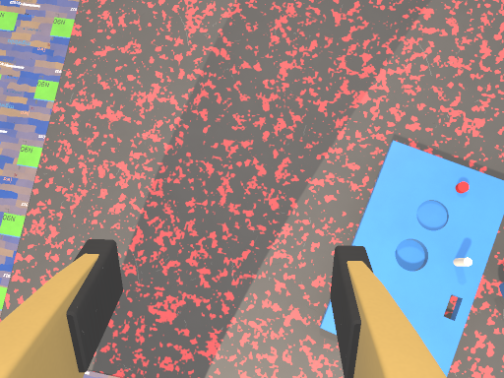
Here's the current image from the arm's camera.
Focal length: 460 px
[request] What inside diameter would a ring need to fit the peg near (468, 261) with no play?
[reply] 0.8 cm
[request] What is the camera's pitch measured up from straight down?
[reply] 11°
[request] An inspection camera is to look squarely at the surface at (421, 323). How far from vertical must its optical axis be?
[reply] 0°
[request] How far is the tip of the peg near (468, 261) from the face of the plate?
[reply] 2.9 cm
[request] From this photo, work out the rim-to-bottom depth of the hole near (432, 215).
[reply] 0.5 cm
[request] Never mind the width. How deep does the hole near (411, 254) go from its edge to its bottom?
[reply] 1.3 cm
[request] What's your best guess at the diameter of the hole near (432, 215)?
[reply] 3.1 cm
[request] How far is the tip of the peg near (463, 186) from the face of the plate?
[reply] 0.8 cm
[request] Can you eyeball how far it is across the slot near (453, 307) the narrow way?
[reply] 1.1 cm
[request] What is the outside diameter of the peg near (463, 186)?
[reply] 1.1 cm
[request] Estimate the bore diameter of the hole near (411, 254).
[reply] 3.2 cm
